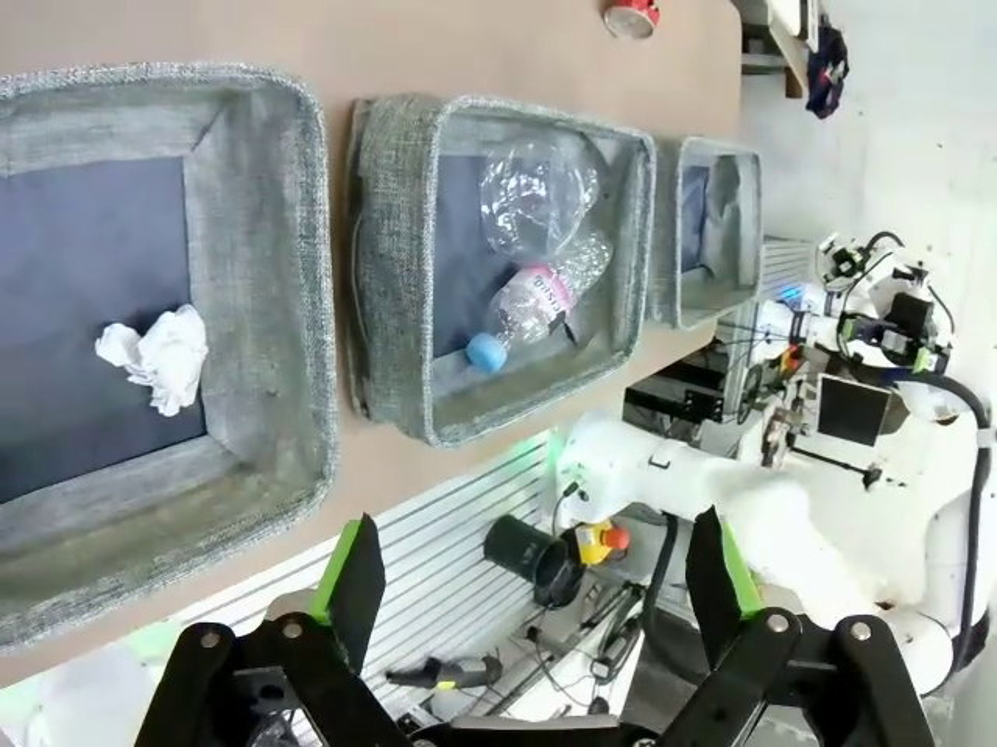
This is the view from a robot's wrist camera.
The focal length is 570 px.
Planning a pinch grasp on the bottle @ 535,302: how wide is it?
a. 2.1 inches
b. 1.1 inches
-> a.
